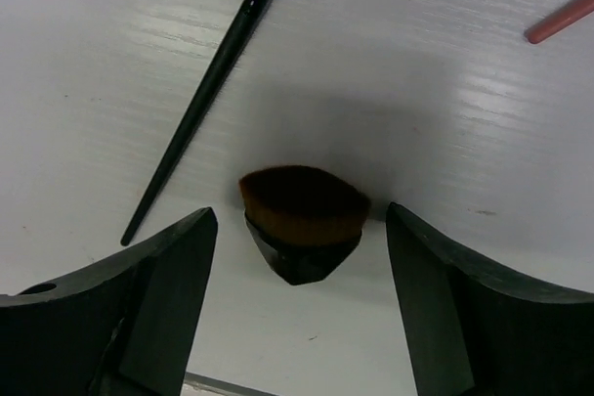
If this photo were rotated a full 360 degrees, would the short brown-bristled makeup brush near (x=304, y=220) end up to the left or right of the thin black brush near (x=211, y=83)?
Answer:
Right.
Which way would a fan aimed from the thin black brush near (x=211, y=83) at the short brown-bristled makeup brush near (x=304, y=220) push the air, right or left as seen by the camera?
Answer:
Right.
